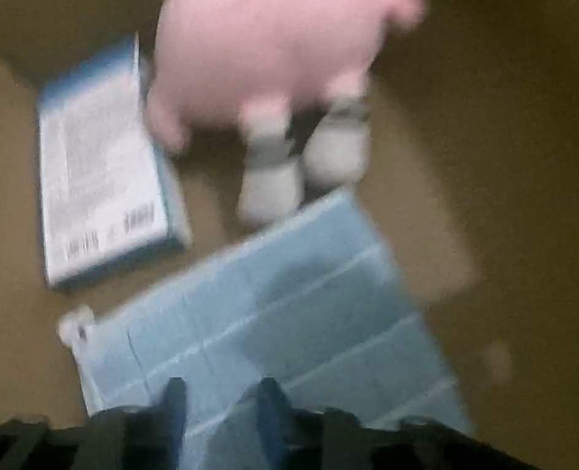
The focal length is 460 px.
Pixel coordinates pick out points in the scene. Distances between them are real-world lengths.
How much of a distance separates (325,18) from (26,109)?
0.505 feet

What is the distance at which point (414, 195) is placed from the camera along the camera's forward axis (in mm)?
186

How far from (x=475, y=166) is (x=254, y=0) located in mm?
107

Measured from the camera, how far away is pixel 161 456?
89 mm

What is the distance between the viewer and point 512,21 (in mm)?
194

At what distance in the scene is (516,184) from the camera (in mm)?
178

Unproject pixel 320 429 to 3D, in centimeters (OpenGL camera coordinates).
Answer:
(0.8, -4.2, -9.8)

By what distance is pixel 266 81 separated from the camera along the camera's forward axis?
6.52 inches

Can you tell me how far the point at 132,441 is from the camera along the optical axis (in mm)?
88

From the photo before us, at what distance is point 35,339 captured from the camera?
0.160 meters

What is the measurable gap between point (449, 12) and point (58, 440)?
239mm

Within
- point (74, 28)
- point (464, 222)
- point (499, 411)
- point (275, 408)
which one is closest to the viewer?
point (275, 408)

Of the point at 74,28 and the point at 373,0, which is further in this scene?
the point at 74,28

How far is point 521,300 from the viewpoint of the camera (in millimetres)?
164

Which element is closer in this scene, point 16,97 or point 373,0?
point 373,0

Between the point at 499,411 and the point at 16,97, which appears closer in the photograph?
the point at 499,411

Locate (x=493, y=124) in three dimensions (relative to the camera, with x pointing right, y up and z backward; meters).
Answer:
(0.089, 0.048, -0.188)

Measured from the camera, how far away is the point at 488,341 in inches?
6.37

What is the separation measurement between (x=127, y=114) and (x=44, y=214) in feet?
0.188

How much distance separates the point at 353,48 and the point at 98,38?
0.462 ft

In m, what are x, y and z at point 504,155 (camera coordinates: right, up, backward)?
(0.090, 0.034, -0.183)

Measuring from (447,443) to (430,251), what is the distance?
0.100m

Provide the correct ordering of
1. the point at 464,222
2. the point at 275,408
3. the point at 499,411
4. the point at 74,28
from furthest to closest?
the point at 74,28
the point at 464,222
the point at 499,411
the point at 275,408
